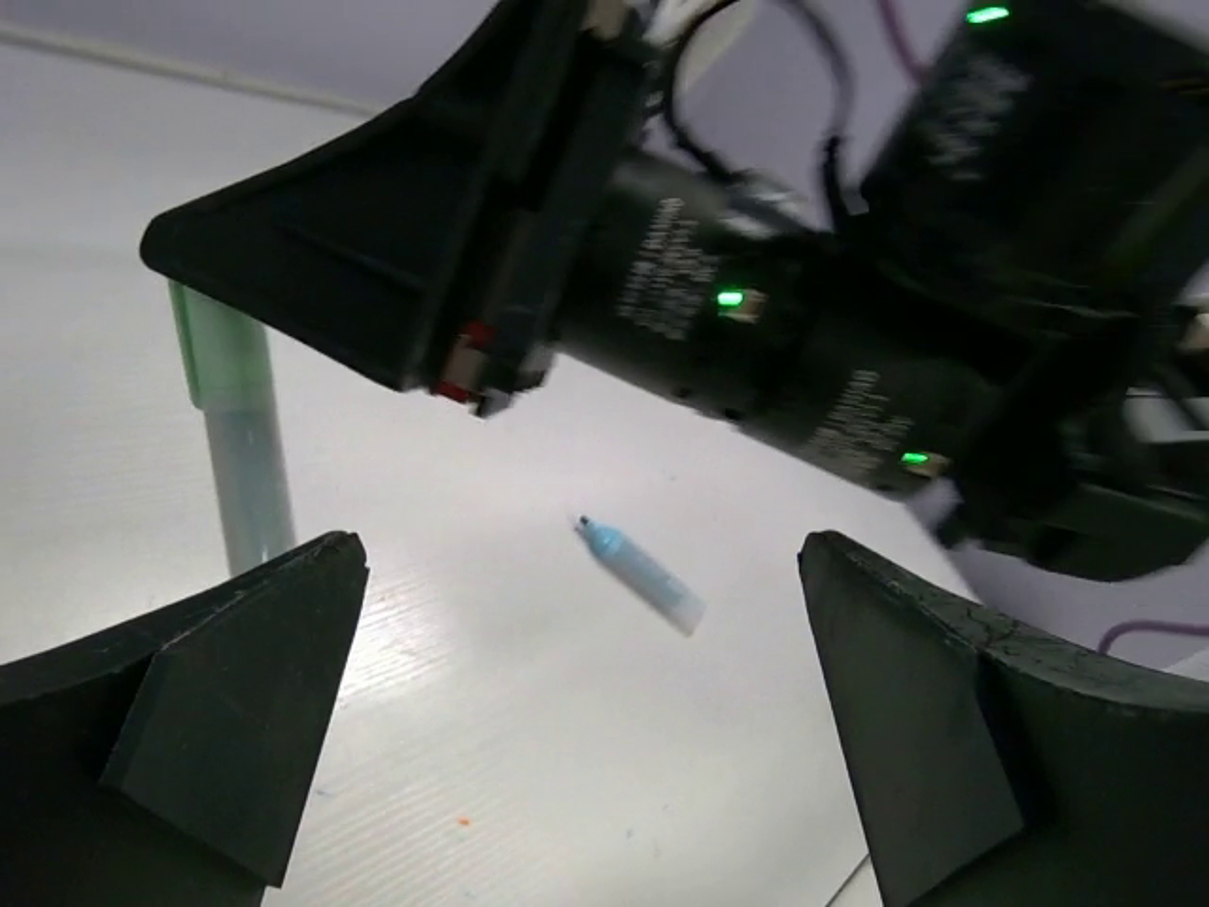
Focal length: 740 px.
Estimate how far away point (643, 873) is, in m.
0.369
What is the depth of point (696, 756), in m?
0.430
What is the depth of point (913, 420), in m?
0.171
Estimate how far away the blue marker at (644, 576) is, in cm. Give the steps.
True size ≈ 10.7 cm
Edges: (578, 520), (700, 623)
Size in pixels = √((700 - 578)² + (623 - 520)²) = 160 px
Distance = focal length · true size / size in pixels = 740 · 10.7 / 160 = 49.5 cm
